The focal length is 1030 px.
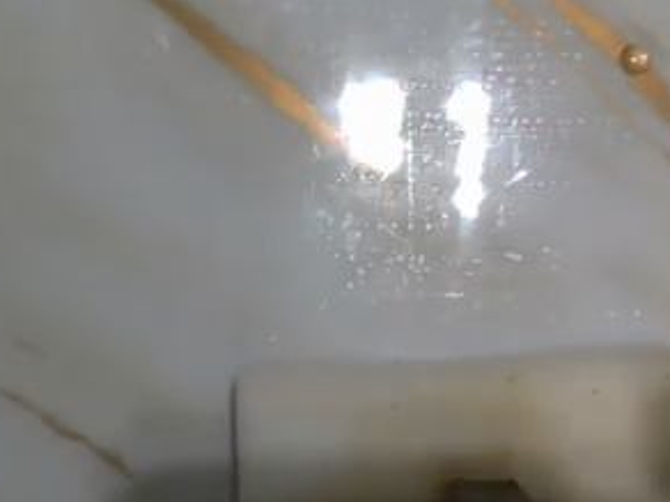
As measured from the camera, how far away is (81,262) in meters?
0.245

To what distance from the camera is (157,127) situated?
0.248m

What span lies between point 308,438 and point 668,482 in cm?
7.5

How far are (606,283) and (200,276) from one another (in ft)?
0.316

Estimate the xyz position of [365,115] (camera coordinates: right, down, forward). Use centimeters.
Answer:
(0.7, -3.2, 24.8)

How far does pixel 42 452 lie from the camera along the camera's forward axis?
0.795 feet

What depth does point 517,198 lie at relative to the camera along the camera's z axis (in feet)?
0.813

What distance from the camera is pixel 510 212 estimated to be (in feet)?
0.812

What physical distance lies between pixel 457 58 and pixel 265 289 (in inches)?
2.84

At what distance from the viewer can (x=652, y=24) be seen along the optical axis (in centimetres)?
25.1

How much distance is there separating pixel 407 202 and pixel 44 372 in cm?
9.5

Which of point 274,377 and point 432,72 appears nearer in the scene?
point 274,377

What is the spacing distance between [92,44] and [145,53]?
13 mm

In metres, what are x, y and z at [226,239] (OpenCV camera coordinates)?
(-0.026, -0.003, 0.246)

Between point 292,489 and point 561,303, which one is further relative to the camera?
point 561,303

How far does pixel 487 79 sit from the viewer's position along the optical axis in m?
0.249

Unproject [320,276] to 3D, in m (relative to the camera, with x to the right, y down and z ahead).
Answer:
(-0.004, 0.006, 0.246)

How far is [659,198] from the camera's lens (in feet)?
0.815

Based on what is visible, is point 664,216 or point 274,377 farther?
point 664,216

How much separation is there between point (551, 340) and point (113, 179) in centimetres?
11.1

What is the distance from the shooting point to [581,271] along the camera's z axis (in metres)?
0.247
